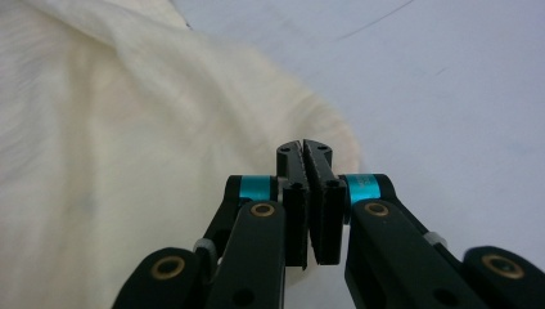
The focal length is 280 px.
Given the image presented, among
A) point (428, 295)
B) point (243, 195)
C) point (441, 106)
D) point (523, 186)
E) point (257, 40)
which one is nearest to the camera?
point (428, 295)

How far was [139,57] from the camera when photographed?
16.6 cm

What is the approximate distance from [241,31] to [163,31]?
1.95 inches

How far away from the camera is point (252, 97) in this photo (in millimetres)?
157

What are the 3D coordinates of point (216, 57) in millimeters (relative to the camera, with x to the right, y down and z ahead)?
(-34, -60, 172)

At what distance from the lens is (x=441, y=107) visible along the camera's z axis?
159 mm

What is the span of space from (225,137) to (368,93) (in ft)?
0.287

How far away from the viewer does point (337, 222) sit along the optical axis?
0.257ft

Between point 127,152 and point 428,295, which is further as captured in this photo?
point 127,152

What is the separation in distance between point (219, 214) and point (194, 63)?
117mm

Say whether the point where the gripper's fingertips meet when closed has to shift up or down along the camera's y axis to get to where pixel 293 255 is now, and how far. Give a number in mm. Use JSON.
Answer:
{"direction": "down", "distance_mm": 22}

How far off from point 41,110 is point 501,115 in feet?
0.858

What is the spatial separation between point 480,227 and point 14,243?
0.219 meters

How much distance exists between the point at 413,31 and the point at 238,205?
177 mm

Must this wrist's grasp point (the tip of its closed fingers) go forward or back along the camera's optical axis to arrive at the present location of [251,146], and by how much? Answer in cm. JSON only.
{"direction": "forward", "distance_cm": 2.5}

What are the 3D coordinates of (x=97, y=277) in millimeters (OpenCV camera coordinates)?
(-78, 55, 124)

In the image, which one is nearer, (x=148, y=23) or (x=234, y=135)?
(x=234, y=135)

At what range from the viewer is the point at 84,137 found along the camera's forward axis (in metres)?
0.149

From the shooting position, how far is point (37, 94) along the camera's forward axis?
0.539ft

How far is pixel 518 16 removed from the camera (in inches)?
7.47

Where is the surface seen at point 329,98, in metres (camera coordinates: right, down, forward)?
(0.034, -0.032, 0.163)

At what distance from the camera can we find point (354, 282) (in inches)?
2.81

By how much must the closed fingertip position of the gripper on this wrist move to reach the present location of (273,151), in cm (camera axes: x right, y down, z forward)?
(-0.8, -0.8, 2.2)

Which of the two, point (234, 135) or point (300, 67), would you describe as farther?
point (300, 67)

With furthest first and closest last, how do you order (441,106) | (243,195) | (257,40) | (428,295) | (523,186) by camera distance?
(257,40) > (441,106) > (523,186) > (243,195) > (428,295)

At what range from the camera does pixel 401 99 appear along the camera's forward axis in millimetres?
162

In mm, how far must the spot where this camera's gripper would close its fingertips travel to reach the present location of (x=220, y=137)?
49
